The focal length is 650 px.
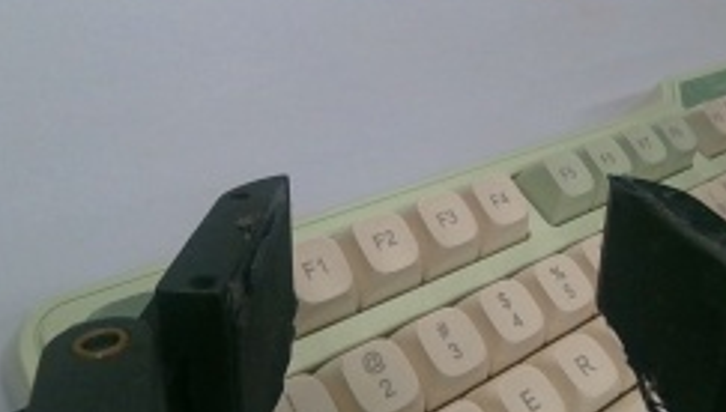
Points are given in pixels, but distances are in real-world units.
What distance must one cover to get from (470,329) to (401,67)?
0.158 meters

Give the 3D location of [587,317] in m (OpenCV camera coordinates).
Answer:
(0.056, 0.028, 0.159)

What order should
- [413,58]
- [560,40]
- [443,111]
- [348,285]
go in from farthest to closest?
[560,40], [413,58], [443,111], [348,285]

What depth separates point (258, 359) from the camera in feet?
0.271

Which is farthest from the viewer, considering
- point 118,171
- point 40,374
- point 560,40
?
point 560,40

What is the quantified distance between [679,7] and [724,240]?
14.85 inches

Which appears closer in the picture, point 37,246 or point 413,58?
point 37,246

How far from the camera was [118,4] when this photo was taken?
0.256 m

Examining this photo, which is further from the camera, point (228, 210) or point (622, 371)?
point (622, 371)

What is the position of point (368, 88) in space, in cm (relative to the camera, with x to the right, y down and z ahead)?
(0.3, -4.6, 25.7)

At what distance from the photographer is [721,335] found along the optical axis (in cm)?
7.1

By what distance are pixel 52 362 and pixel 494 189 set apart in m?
0.123

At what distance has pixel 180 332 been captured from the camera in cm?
7.4

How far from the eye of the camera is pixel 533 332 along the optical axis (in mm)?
145

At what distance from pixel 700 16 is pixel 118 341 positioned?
422mm

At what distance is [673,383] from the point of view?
8.1cm

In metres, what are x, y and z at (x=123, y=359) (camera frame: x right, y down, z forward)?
(-0.025, 0.016, 0.069)

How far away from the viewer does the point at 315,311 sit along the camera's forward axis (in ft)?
0.443

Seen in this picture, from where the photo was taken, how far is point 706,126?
0.226m

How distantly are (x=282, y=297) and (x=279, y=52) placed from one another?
0.588 feet

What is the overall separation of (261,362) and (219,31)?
7.96 inches

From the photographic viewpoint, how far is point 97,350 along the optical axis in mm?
72

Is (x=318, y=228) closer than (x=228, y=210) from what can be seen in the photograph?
No
